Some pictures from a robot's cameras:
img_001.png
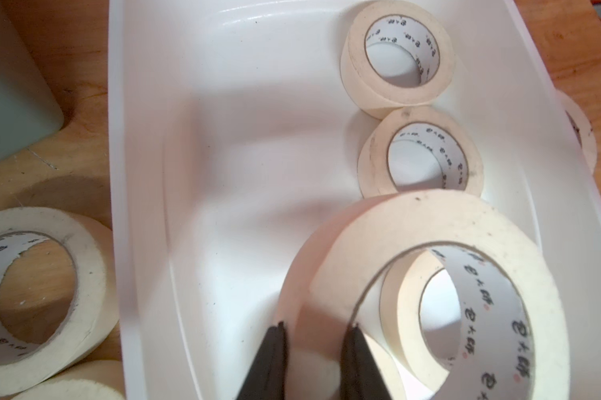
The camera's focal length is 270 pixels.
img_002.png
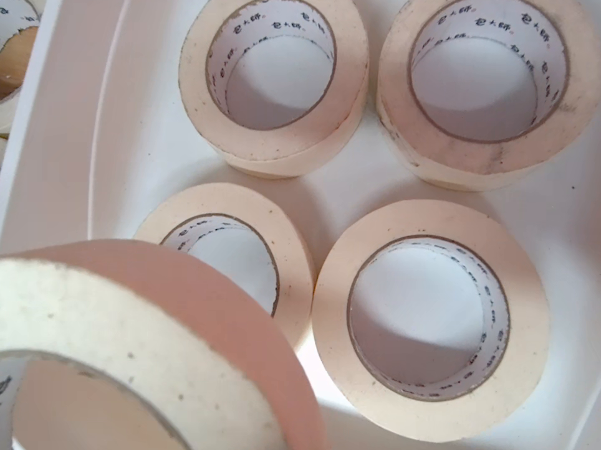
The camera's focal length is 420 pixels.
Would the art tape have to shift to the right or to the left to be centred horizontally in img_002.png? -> left
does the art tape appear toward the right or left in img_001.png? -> right
